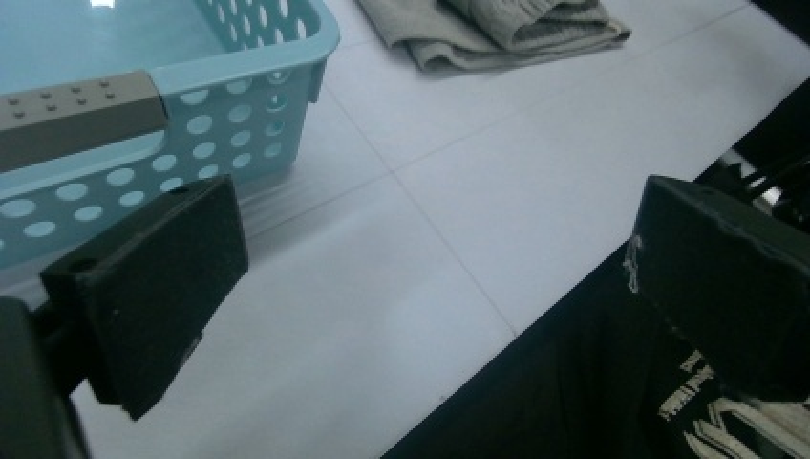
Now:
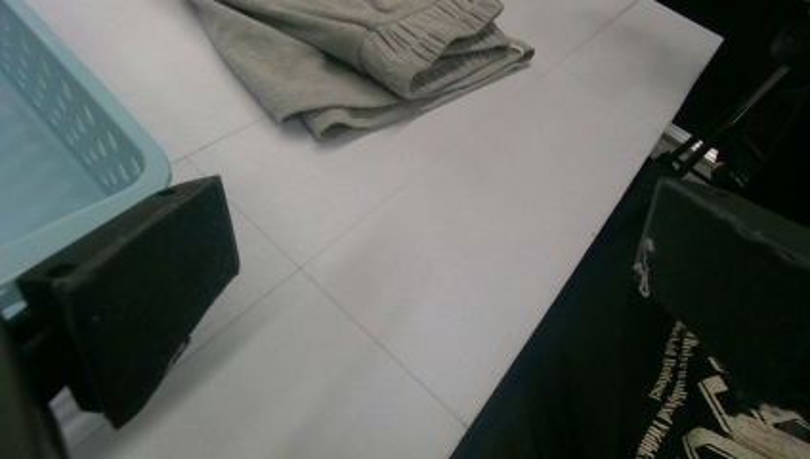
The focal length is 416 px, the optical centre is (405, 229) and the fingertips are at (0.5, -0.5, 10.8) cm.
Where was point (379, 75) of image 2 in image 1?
[486, 21]
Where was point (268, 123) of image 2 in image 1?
[378, 45]
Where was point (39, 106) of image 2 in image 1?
out of view
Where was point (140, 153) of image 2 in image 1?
[316, 16]
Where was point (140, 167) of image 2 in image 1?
[308, 30]
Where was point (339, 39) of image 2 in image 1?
out of view
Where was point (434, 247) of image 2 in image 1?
[508, 183]
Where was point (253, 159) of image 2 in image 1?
[361, 72]
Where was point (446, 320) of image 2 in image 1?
[510, 245]
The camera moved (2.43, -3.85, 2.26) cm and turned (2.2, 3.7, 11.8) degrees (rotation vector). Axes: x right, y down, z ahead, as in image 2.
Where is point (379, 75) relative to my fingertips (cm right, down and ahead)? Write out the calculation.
Match in image 1: (486, 21)
Lens distortion: small
Corrected for the turn = (486, 21) rotated by (-2.2, -3.7, -11.8) degrees = (416, 33)
Parallax in y = 33 − 75 = -42 px
Pixels from centre = 33 − 229 = -196 px
Depth = (focal length × move down − pixels from centre × move ahead) / parallax = (416 × (-3.85) − (-196) × 2.26) / (-42) = (-1601.6 − (-442.96)) / (-42) = -1158.64 / (-42) = 27.6 cm
Right of the camera = (x − centre x) × depth / focal length = (379 − 405) × 27.6 / 416 = -1.7 cm
Down from the camera = (y − centre y) × depth / focal length = (75 − 229) × 27.6 / 416 = -10.2 cm
Offset = (right, down, depth) − fingertips = (-1.7, -10.2, 27.6) − (0.5, -0.5, 10.8) = (-2.2, -9.7, 16.8) cm
Between the fingers? no
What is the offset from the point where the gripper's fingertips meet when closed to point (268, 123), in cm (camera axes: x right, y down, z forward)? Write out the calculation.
Match in image 1: (378, 45)
Lens distortion: small
Corrected for the turn = (378, 45) rotated by (-2.2, -3.7, -11.8) degrees = (316, 74)
Parallax in y = 74 − 123 = -49 px
Pixels from centre = 74 − 229 = -155 px
Depth = (focal length × move down − pixels from centre × move ahead) / parallax = (416 × (-3.85) − (-155) × 2.26) / (-49) = (-1601.6 − (-350.3)) / (-49) = -1251.3 / (-49) = 25.5 cm
Right of the camera = (x − centre x) × depth / focal length = (268 − 405) × 25.5 / 416 = -8.4 cm
Down from the camera = (y − centre y) × depth / focal length = (123 − 229) × 25.5 / 416 = -6.5 cm
Offset = (right, down, depth) − fingertips = (-8.4, -6.5, 25.5) − (0.5, -0.5, 10.8) = (-8.9, -6.0, 14.7) cm
Between the fingers? no
